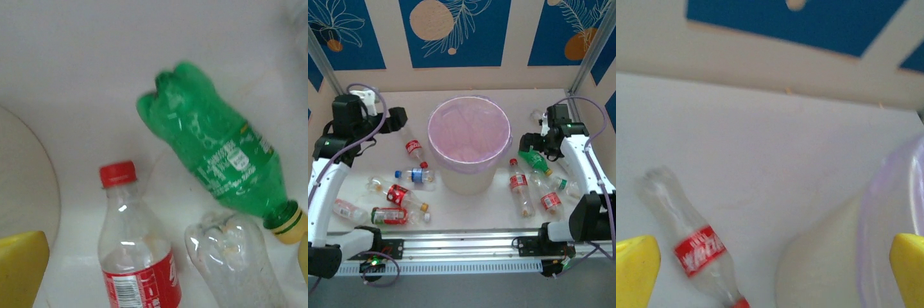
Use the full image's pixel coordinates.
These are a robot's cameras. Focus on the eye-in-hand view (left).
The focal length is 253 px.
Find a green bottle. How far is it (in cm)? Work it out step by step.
Pixel: (222, 154)
Edge pixels: (201, 183), (256, 131)
Size in pixels = sqrt((256 - 201)^2 + (183 - 131)^2) = 76 px
True size ≈ 5.5 cm
Distance from the camera = focal length * true size / size in pixels = 253 * 5.5 / 76 = 18.3 cm
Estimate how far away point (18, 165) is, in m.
0.233
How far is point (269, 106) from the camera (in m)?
0.217
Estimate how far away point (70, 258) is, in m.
0.258
